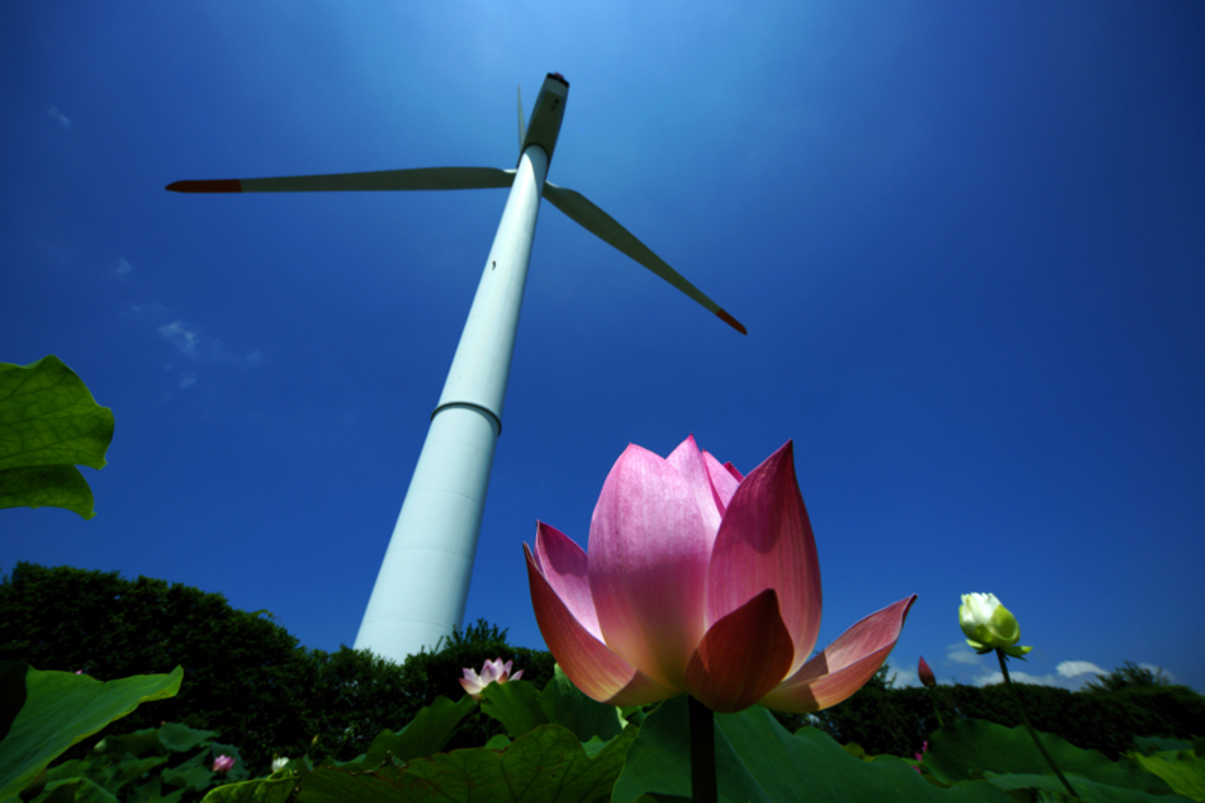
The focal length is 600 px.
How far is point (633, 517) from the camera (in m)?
0.301
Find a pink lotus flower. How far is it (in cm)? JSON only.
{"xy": [701, 591], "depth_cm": 29.6}
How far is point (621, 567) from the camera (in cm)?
29.4
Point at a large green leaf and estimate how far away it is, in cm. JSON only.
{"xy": [1026, 758], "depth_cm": 61.8}
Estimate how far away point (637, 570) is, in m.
0.292
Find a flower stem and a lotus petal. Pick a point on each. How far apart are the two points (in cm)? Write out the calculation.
Flower stem: at (1029, 726), depth ≈ 55.8 cm
Lotus petal: at (649, 567), depth ≈ 29.2 cm
Difference across the image ≈ 43.8 cm
Depth difference = 55.8 - 29.2 = 26.6 cm
Straight-line distance = √(difference across the image² + depth difference²) = √(43.8² + 26.6²) = 51.2 cm
